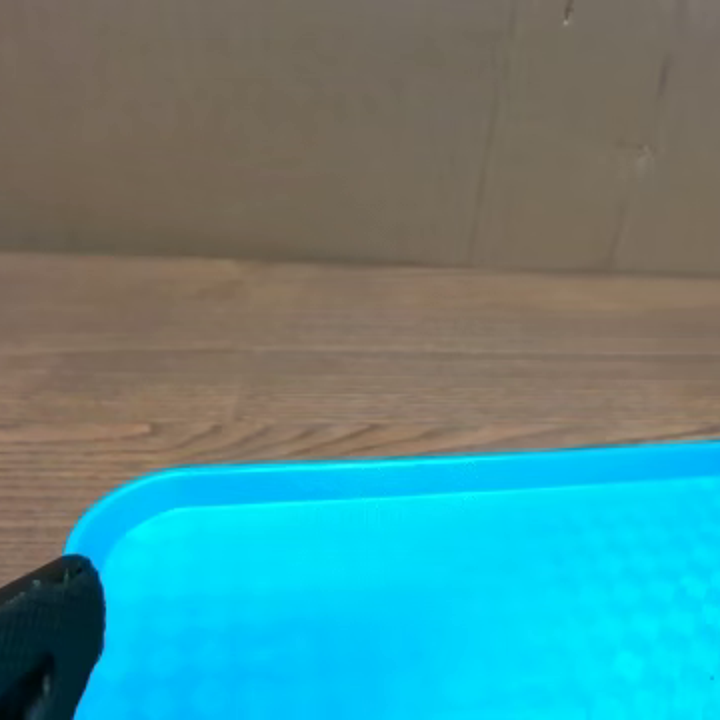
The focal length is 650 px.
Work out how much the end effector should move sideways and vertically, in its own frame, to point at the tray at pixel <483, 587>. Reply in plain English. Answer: Go 0.031m right and 0.151m down.
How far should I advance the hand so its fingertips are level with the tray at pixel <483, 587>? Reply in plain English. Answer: Around 0.151m forward.
